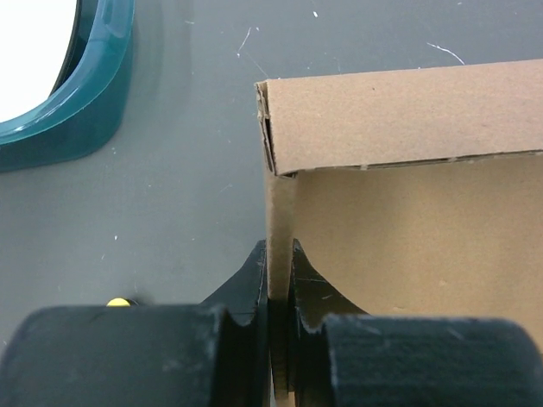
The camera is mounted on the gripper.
How long would a straight line from the surface at column 312, row 133 to the surface at column 489, row 194 be, in centimetres?
Answer: 12.1 cm
What's the camera depth reading for the surface at column 489, row 194, in centimetres?
Answer: 16.1 cm
Can you see whether the surface at column 106, row 108 or the surface at column 312, row 133 is farther from the camera?
Answer: the surface at column 106, row 108
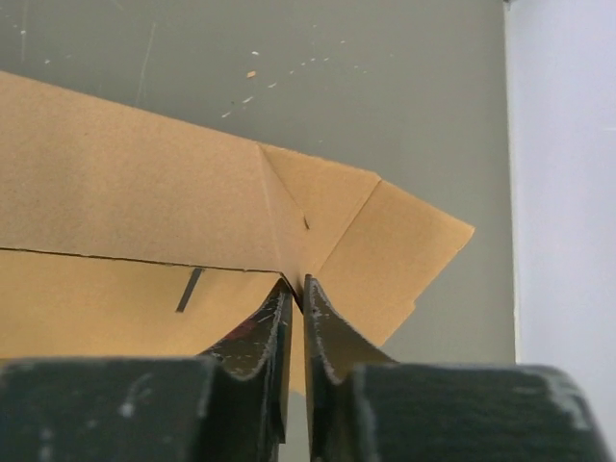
How long would a straight line from the surface at column 368, row 130 to the surface at column 410, row 143 be, in centimetres?
Answer: 5.2 cm
What's the camera depth reading for the surface at column 446, row 203, in centimetres?
Answer: 38.8 cm
Can you see whether the surface at column 368, row 130 or the surface at column 578, row 261 is farther from the camera?
Answer: the surface at column 578, row 261
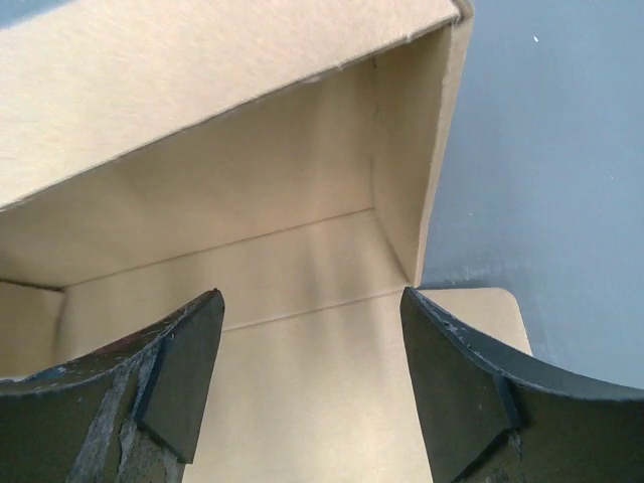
How long would a straight line from the surface at column 50, row 243 to the surface at column 529, row 383 be, in centimetres?
Answer: 25.0 cm
What's the camera depth reading for the surface at column 608, row 355, in centimetres?
Answer: 23.6 cm
Can you see whether the surface at column 561, row 363 or the surface at column 529, row 383 is farther from the camera?
Answer: the surface at column 561, row 363
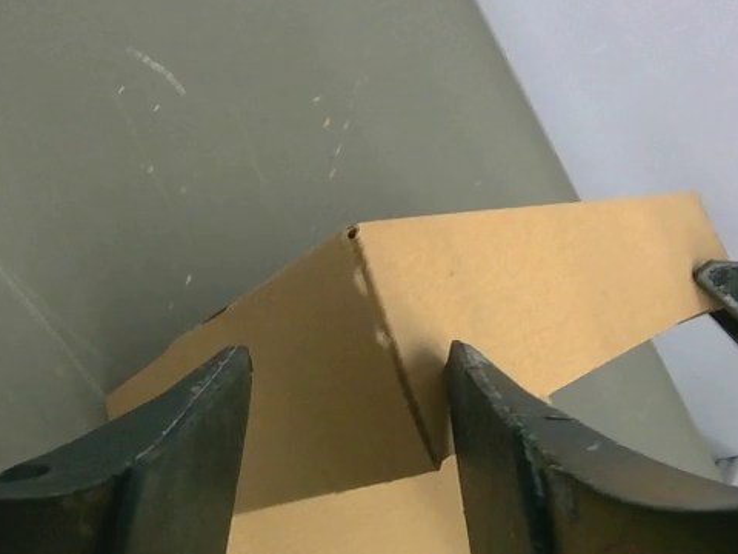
How long would a straight line from the surface at column 191, row 285 to the surface at column 514, row 407 be, in centimetres?
Answer: 24.5 cm
What's the camera depth reading for the surface at column 728, row 30, in centimetres?
Answer: 59.4 cm
Can you see whether the surface at column 677, row 196 or the surface at column 488, row 367 is farther from the camera?
Answer: the surface at column 677, row 196
